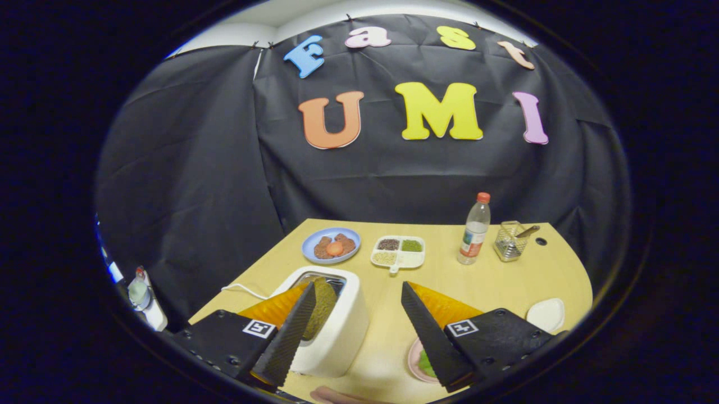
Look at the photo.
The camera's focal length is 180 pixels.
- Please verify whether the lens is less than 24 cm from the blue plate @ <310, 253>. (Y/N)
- N
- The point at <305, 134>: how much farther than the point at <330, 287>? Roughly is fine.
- Around 55 cm
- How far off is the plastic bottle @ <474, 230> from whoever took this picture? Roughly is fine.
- Around 39 cm
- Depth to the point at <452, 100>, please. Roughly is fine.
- Around 57 cm
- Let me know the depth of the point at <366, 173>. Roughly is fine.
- Around 80 cm
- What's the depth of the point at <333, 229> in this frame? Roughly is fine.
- Around 67 cm
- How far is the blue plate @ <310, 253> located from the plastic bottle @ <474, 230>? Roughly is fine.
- Around 49 cm
